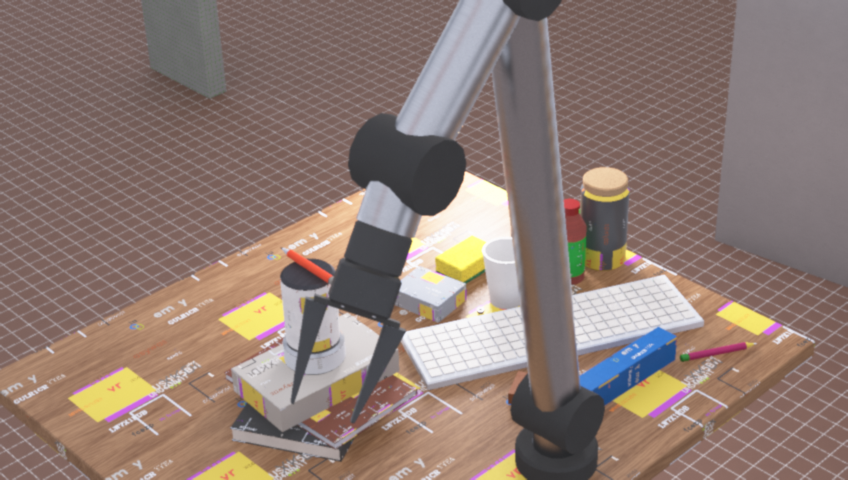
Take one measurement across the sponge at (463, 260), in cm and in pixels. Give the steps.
Real size ~ 6.2 cm
Endpoints: (454, 246), (474, 278)
Size in pixels = sqrt((474 - 454)**2 + (278 - 246)**2) = 38 px
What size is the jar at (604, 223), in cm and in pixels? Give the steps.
Real size ~ 16.3 cm
Endpoints: (604, 167), (604, 270)
Size in pixels = 270 - 167 = 103 px
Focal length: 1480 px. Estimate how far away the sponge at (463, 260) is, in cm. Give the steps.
Distance from the camera = focal length * real size / size in pixels = 1480 * 6.2 / 38 = 241.5 cm
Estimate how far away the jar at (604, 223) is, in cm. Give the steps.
Distance from the camera = focal length * real size / size in pixels = 1480 * 16.3 / 103 = 234.2 cm
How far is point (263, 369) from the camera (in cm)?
202.3
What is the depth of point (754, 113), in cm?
337.2
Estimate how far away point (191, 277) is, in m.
2.35
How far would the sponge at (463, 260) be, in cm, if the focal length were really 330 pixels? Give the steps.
Distance from the camera = focal length * real size / size in pixels = 330 * 6.2 / 38 = 53.8 cm
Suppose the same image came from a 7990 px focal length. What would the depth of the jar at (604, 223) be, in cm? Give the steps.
Distance from the camera = focal length * real size / size in pixels = 7990 * 16.3 / 103 = 1264.4 cm
